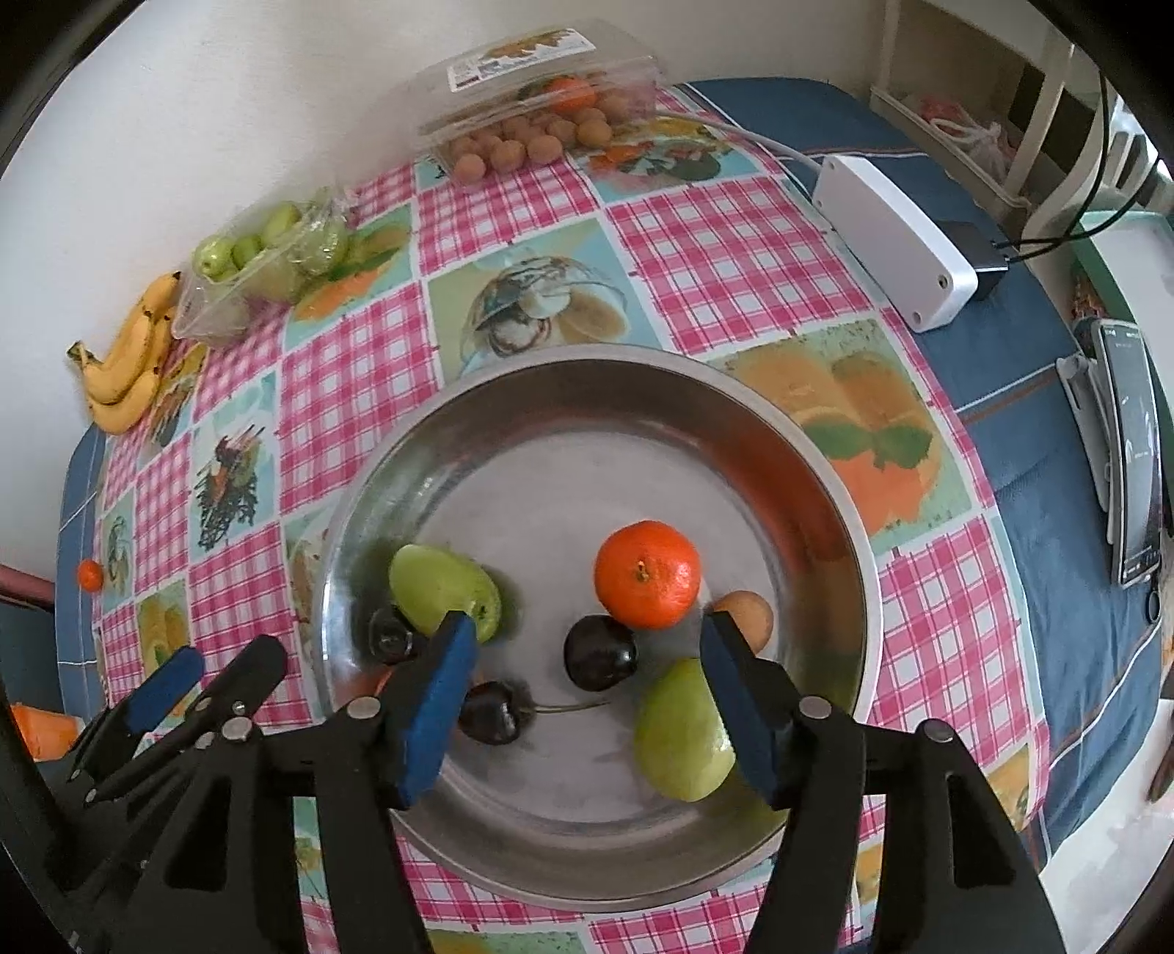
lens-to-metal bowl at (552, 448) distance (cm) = 20.2
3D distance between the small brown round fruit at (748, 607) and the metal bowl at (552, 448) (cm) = 10.8
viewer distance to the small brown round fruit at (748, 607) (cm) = 15.5
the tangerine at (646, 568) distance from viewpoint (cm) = 15.1
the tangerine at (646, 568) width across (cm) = 3.8
